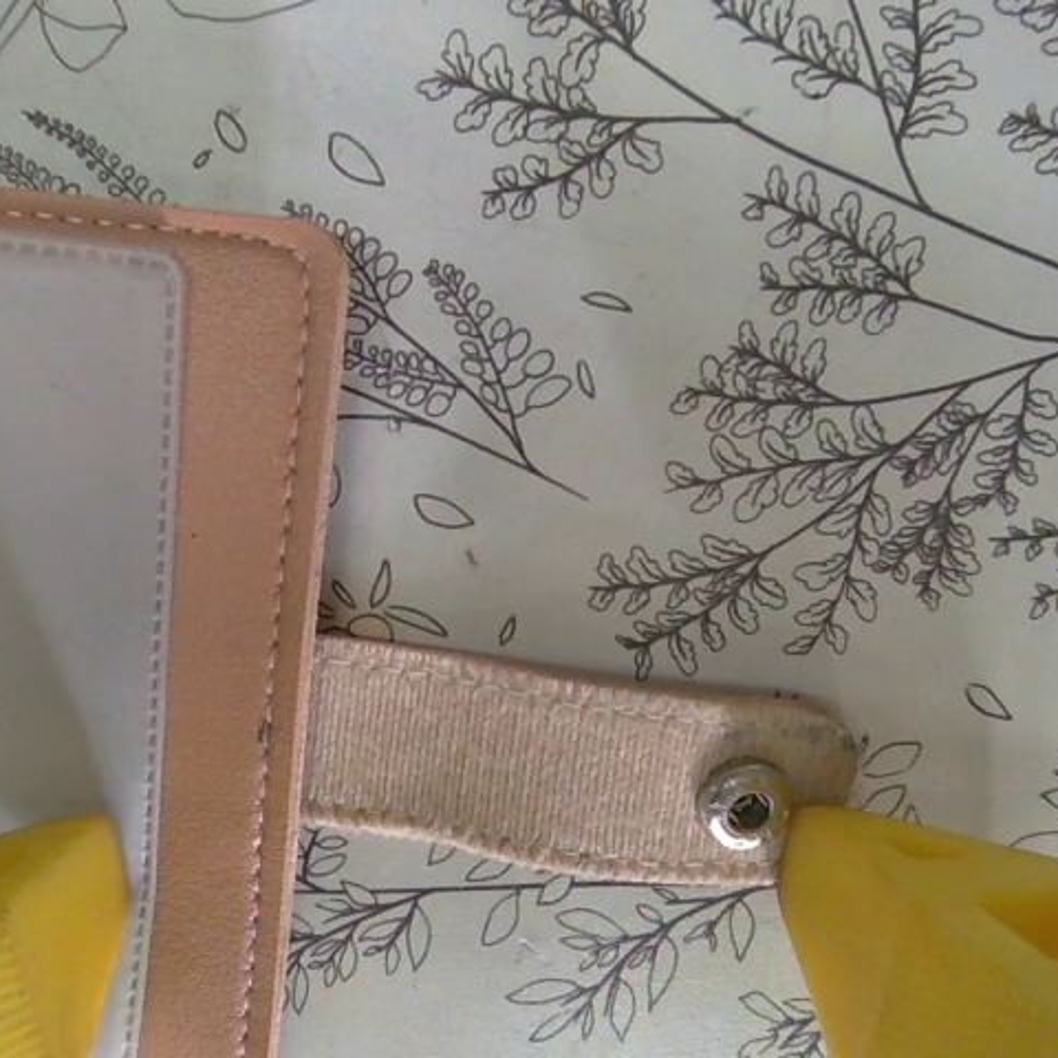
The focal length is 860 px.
From the strap at (549, 761) to the metal snap at (743, 807): what is the 3D move in camera-relative left/right, up/down and forward/back? Answer in cm.
2.1 centimeters right / 0.5 centimeters down / 0.2 centimeters back
Is the strap at (549, 761) too wide for the robot's fingers, which open to 6 centimeters? Reply YES or NO.
NO
